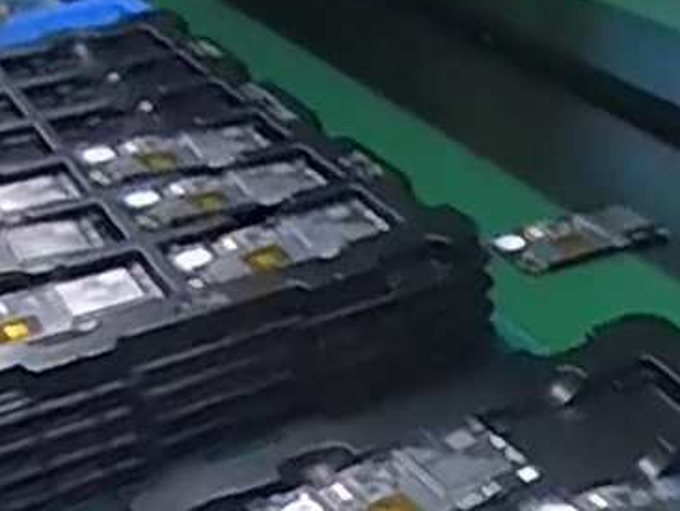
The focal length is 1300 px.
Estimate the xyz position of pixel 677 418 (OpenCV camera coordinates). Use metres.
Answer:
(0.184, 0.089, 0.696)

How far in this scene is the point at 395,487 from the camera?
0.624 meters

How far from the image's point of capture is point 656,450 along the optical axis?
0.667 metres

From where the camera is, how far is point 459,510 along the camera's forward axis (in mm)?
608

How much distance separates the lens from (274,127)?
3.049ft

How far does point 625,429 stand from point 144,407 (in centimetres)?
25.6

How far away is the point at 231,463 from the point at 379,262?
0.451ft

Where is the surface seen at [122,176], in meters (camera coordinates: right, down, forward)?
(-0.140, -0.051, 0.863)

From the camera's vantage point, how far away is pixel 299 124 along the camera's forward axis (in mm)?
941

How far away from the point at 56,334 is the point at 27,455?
6.5cm

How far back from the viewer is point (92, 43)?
1.148 m

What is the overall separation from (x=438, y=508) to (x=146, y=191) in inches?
12.81

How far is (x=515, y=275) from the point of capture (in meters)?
0.751

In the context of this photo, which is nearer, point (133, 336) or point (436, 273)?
point (133, 336)

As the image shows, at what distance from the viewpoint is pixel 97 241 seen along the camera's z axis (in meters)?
0.779

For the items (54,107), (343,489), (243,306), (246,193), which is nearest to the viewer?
(343,489)

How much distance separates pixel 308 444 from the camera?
2.261 ft

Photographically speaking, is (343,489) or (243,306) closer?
(343,489)

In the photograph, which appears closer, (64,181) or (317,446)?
(317,446)

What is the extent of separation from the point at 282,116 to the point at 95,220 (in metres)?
0.185

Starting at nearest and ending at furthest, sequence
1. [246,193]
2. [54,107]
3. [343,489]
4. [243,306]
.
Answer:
[343,489]
[243,306]
[246,193]
[54,107]

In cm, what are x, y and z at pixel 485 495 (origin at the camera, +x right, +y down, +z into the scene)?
(7.0, 11.5, 61.7)

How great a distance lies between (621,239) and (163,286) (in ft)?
1.244
